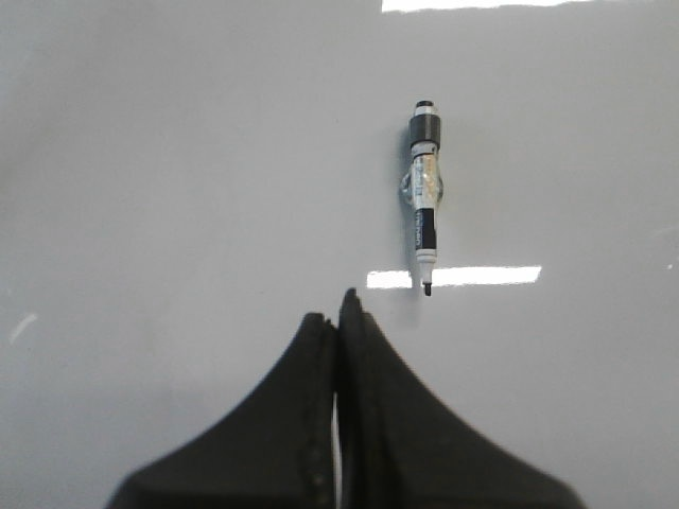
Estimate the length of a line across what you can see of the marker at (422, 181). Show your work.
Actual size ≈ 13.2 cm
Edge pixels: (422, 101), (422, 285)
Apparent size = 285 − 101 = 184 px
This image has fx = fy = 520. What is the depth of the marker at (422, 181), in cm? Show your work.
Depth = focal length × actual size ÷ apparent size = 520 × 13.2 ÷ 184 = 37.3 cm
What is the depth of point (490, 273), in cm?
37.4
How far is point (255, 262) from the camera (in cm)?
37.4
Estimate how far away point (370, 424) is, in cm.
7.7
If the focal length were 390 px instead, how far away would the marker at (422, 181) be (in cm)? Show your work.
Depth = focal length × actual size ÷ apparent size = 390 × 13.2 ÷ 184 = 28.0 cm
